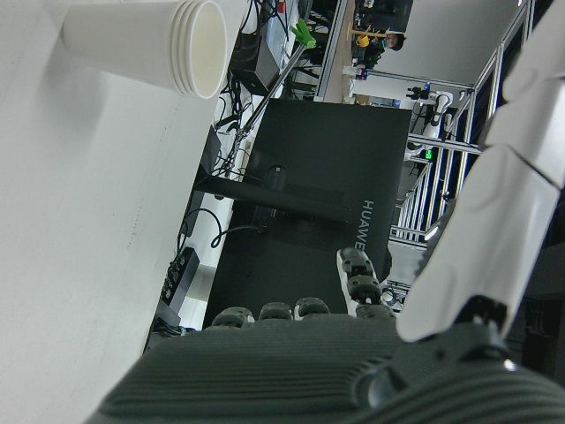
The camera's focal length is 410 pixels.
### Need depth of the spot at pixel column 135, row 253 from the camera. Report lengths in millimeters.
517 millimeters

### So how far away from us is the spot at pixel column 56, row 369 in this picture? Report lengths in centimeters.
41.9 centimeters

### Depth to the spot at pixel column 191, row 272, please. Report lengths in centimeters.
83.1 centimeters

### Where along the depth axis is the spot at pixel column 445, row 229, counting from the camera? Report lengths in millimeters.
83 millimeters

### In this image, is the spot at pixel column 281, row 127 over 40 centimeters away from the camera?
Yes

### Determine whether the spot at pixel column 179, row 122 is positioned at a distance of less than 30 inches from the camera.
Yes

